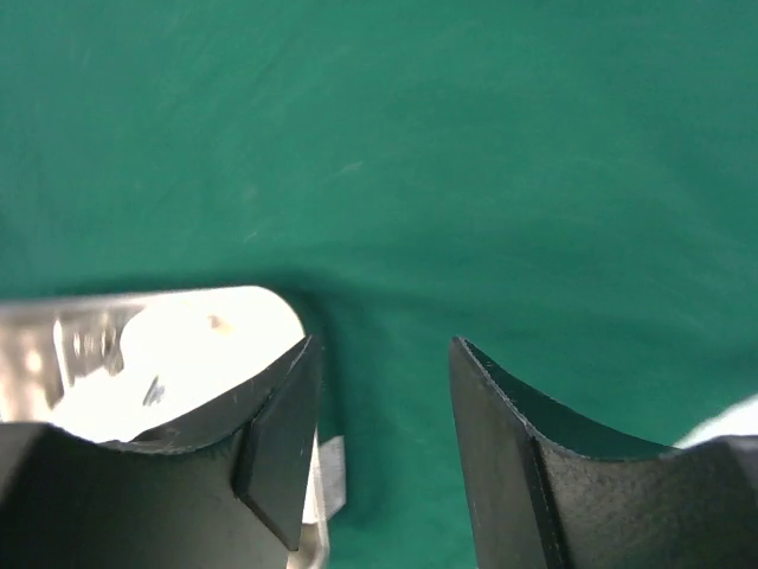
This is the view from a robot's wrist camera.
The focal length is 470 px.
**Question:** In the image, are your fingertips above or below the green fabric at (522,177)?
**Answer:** Below.

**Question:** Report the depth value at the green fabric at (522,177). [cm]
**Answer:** About 21.6 cm.

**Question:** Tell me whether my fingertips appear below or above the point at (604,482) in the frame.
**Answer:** Above.

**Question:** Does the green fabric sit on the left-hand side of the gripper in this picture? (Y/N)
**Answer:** N.

